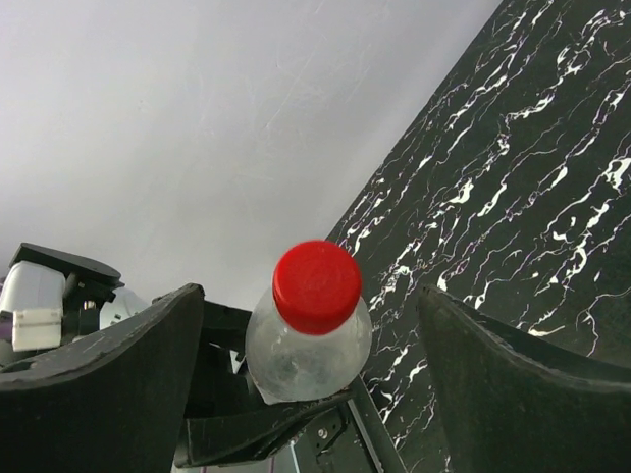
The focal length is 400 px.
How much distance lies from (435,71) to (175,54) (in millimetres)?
462

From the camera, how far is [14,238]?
0.713 meters

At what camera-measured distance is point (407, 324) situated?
0.541m

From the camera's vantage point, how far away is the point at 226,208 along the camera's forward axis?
0.788 meters

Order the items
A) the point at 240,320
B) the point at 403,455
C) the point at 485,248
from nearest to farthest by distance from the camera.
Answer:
the point at 240,320
the point at 403,455
the point at 485,248

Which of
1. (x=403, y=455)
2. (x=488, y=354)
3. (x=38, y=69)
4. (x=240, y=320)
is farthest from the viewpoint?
(x=38, y=69)

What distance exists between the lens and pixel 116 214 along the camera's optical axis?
74.1 centimetres

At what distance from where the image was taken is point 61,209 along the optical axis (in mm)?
712

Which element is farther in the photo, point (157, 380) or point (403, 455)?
point (403, 455)

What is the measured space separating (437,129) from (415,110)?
10.1 cm

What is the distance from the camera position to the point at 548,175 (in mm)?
466

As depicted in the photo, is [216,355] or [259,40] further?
[259,40]

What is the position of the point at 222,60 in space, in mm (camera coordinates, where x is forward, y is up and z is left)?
(668, 293, 155)

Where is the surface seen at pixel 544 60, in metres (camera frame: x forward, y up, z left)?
(0.551, 0.244, -0.319)

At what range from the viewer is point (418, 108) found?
2.479ft

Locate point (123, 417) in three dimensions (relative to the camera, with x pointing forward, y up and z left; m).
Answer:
(0.087, -0.040, 0.042)

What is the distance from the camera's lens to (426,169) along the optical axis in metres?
0.654

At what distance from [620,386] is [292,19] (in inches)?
28.61

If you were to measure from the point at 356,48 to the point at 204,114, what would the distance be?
29.3 centimetres

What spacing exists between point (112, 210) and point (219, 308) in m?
0.571

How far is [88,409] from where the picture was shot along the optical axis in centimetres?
7.3

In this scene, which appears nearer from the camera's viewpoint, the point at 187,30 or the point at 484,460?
the point at 484,460

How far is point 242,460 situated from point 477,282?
348mm
